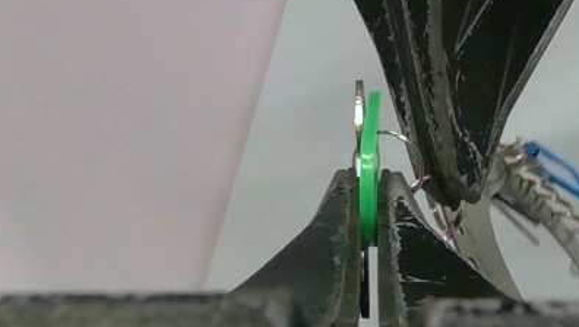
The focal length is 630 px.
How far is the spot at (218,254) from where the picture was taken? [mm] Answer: 777 mm.
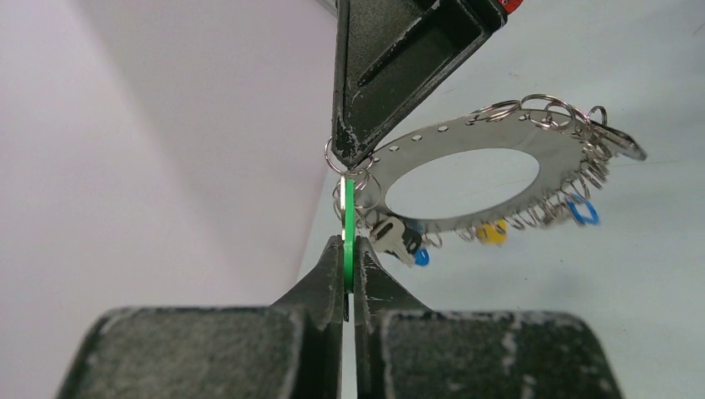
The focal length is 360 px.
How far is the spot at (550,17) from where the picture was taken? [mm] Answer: 505 mm.
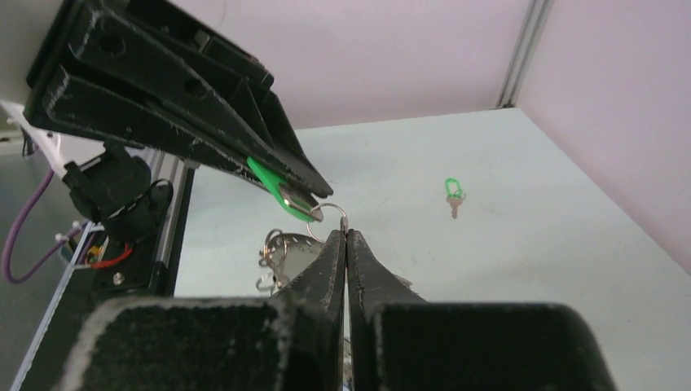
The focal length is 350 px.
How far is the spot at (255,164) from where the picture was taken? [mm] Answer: 167 mm.
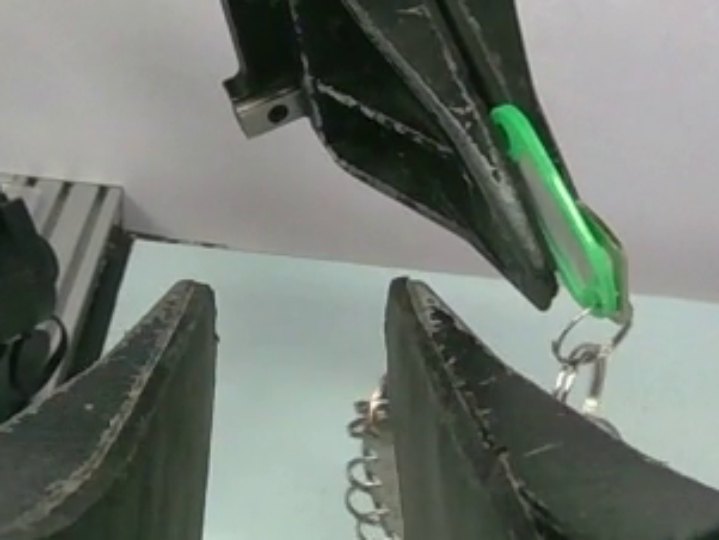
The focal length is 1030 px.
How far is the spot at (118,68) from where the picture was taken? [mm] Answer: 795 mm.
